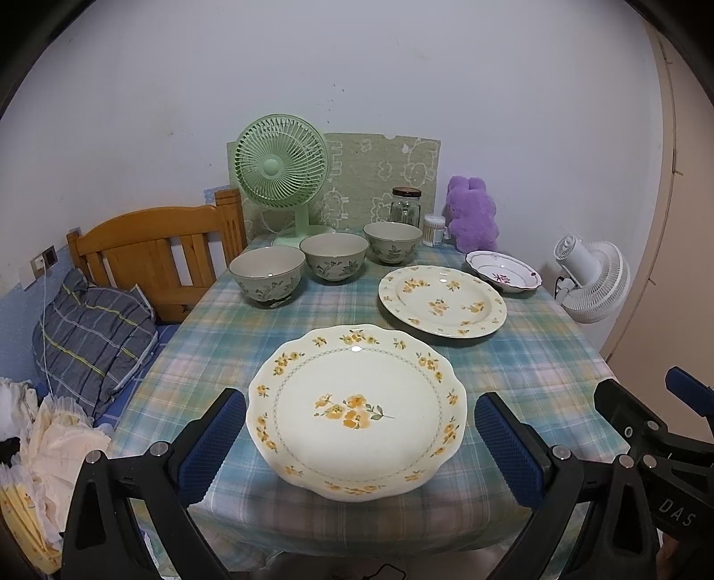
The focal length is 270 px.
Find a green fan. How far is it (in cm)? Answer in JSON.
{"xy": [279, 167], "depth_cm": 46.4}
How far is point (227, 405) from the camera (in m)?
0.093
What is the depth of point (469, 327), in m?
0.346
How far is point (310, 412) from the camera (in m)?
0.263
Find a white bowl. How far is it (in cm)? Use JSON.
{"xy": [328, 260], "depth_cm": 43.7}
